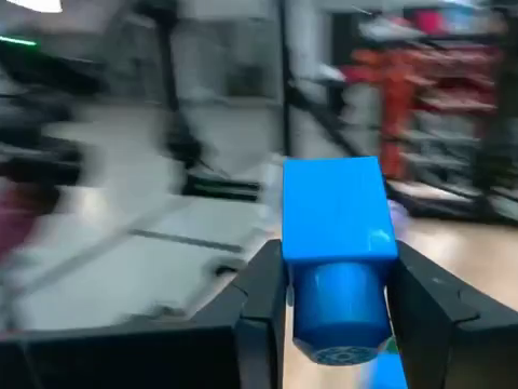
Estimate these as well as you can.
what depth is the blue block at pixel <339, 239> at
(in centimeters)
Around 9.2 cm.
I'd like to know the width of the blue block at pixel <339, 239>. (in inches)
Around 1.1 in.
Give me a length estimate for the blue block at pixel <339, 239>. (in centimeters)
Around 5.9 cm.
